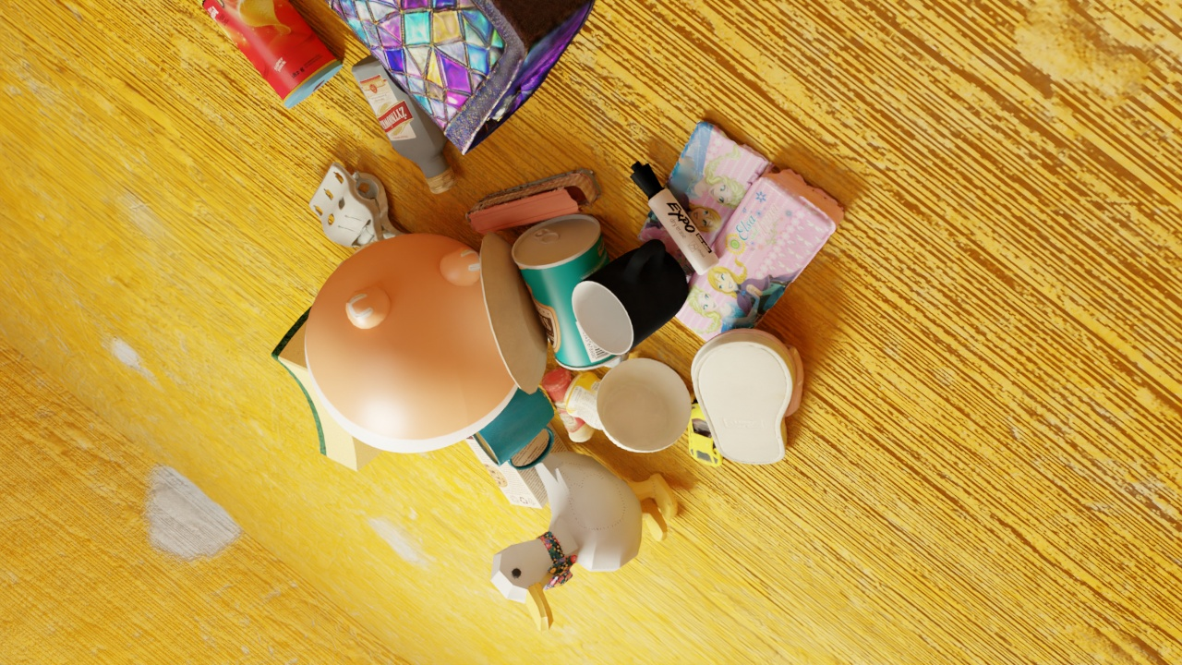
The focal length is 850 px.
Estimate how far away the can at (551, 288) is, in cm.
94.5
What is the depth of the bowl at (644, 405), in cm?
102.9
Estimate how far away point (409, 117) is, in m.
0.924
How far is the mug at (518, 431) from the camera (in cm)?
114.7
